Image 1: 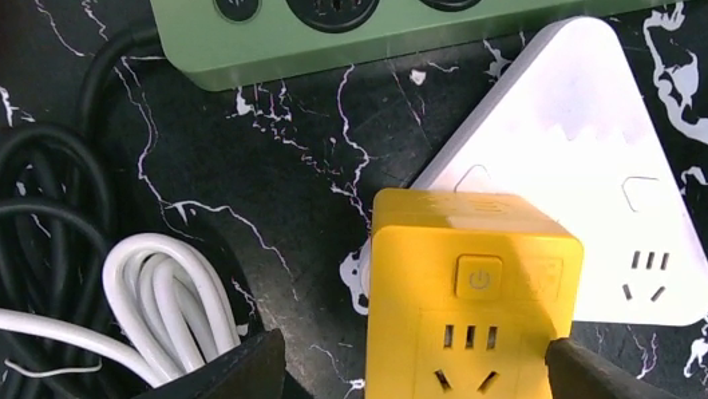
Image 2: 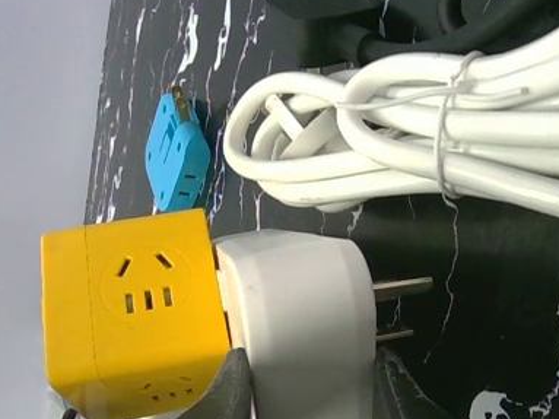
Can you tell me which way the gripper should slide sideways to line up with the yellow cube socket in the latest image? Left.
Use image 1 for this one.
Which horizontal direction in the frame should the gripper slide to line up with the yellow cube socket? Right.
